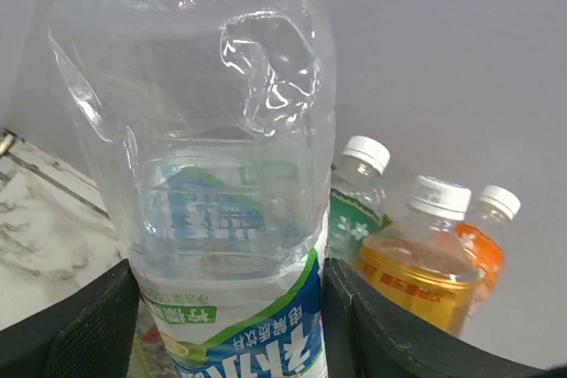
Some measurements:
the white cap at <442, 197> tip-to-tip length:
1.2 in
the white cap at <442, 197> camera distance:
9.9 in
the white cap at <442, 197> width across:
0.7 in
